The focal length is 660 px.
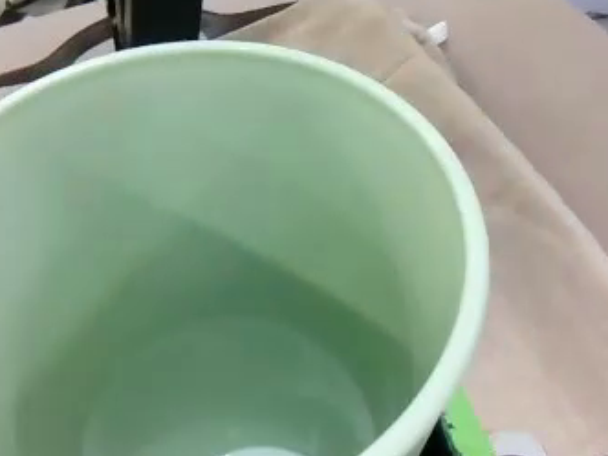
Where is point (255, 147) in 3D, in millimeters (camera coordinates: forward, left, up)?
(132, 10, 16)

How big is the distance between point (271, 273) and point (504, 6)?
1.188 ft

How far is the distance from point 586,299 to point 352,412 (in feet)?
0.437

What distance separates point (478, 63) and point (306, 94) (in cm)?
30.3

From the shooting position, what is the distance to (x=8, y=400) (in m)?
0.115

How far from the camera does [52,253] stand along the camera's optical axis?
0.420 feet

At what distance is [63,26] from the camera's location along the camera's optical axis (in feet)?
1.453

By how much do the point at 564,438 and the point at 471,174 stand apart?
0.132 meters

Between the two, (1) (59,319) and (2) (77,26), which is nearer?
(1) (59,319)

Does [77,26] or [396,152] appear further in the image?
[77,26]

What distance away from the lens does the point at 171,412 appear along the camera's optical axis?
0.170 metres

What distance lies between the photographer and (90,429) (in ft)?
0.487

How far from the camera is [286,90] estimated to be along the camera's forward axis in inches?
4.78

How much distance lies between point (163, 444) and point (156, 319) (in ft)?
0.129

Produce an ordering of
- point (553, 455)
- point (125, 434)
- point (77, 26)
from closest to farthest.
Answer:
point (125, 434) → point (553, 455) → point (77, 26)

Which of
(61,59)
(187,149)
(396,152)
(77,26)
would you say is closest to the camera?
(396,152)

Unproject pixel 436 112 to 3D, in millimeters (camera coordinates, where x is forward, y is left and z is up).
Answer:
(330, -68, 58)

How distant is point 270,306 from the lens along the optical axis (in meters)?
0.160

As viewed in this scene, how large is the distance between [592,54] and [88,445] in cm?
38.1

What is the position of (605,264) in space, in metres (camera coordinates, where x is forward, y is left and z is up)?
(0.260, -0.126, -0.017)

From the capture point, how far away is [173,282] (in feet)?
0.501

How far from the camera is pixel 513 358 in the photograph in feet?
0.802

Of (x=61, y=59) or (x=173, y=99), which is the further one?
(x=61, y=59)
